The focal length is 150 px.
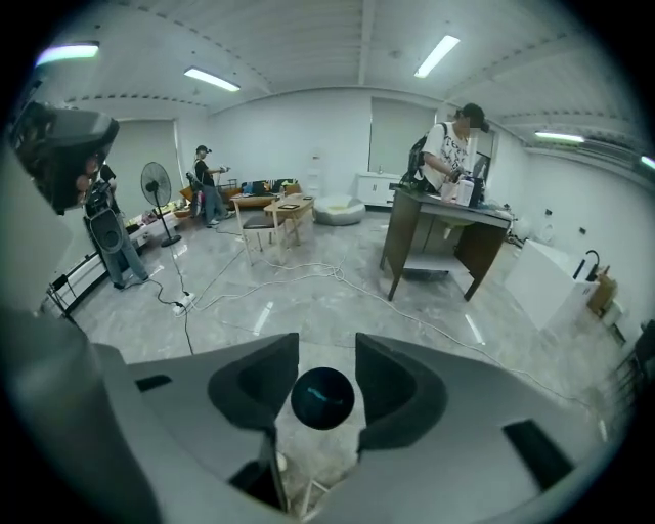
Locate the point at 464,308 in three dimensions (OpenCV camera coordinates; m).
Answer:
(1.076, 0.375, 0.936)

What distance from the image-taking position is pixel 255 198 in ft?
3.581

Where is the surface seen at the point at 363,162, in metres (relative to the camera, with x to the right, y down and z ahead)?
(0.793, -2.081, 2.883)

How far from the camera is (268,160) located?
3.035 meters

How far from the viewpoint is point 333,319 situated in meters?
0.945

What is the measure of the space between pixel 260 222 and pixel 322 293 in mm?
847

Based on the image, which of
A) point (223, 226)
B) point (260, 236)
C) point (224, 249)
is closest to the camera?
point (224, 249)

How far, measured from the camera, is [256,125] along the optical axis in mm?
2631

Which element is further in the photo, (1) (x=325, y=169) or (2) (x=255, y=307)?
(1) (x=325, y=169)

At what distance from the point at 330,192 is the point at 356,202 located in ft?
3.037

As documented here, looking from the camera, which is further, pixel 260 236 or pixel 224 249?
pixel 260 236

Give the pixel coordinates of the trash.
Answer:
(318, 394)

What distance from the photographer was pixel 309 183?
3083mm

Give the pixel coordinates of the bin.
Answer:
(297, 400)

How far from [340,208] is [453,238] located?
5.734 feet

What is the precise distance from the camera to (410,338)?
801 mm

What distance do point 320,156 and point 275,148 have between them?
104.0 cm

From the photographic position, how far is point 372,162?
287.2cm

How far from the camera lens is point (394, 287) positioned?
999 millimetres

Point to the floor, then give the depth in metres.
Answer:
(307, 298), 1.108 metres
